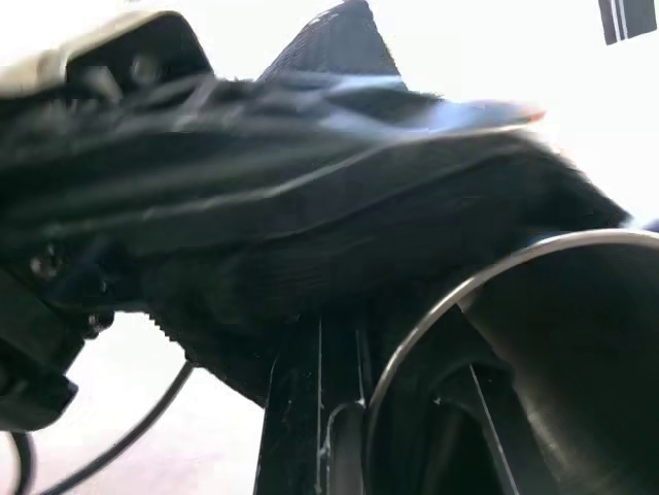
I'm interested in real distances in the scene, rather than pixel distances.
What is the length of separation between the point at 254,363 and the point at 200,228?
3.0 cm

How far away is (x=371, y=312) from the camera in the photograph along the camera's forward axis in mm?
65

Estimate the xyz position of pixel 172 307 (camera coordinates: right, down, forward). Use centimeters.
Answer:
(-2.8, 1.1, 7.5)

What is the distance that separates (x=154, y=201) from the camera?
6.9 cm

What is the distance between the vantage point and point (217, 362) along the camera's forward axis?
0.265ft

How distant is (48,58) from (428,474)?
0.117 metres

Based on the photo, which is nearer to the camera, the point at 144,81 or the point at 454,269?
the point at 454,269

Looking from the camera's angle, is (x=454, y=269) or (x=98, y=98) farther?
(x=98, y=98)

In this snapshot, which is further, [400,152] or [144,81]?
[144,81]

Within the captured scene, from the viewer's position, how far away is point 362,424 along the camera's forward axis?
0.056 meters

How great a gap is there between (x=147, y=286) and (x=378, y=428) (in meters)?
0.048

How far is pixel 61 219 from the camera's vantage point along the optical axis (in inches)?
2.96

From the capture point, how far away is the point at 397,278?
6.6 centimetres

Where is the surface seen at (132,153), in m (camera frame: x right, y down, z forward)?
(-0.034, -0.017, 0.072)

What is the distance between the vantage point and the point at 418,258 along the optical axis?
0.214 feet

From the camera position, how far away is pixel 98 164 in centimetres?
7.4

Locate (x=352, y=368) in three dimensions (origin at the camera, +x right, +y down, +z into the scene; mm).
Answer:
(4, 18, 61)

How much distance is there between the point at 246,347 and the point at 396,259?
0.034 metres

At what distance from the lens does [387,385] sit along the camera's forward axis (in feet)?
0.198
